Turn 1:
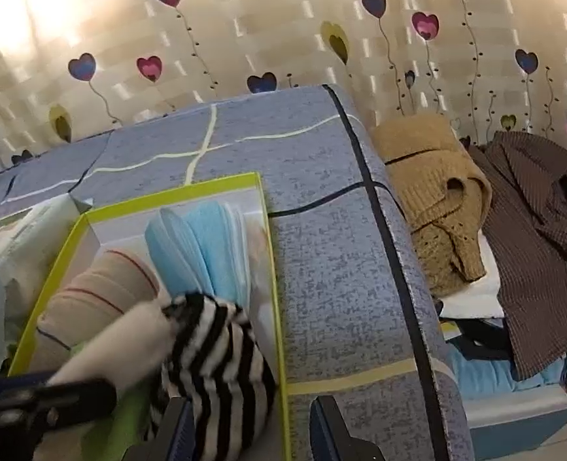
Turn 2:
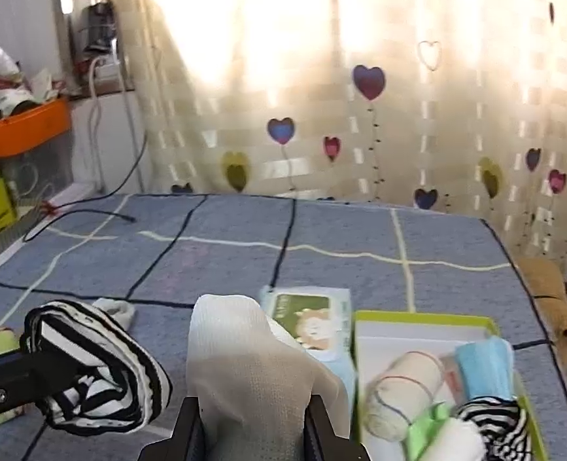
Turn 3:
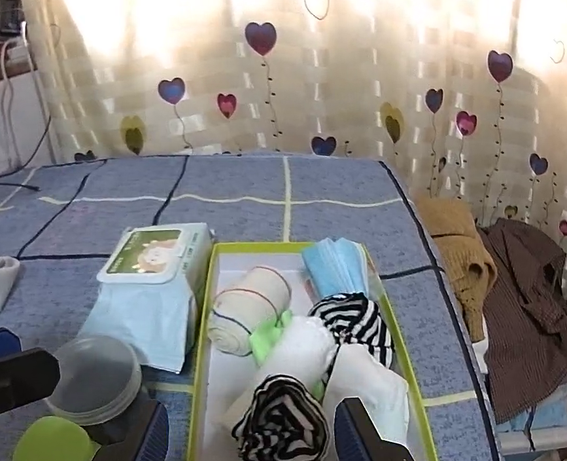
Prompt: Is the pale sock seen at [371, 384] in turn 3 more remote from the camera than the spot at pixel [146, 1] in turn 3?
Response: No.

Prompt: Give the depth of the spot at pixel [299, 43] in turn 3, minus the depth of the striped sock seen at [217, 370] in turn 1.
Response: 48.8 cm.

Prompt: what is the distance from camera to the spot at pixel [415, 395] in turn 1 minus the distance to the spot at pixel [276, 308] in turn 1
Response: -2.5 cm.

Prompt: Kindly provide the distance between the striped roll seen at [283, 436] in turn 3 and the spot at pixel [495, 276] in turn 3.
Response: 51.8 cm.

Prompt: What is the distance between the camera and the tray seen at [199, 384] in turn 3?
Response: 26.3 cm.

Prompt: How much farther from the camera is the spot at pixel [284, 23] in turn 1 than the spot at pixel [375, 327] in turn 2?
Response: 19.3 cm.

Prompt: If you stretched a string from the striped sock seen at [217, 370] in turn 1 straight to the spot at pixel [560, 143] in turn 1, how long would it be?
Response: 79.8 cm.

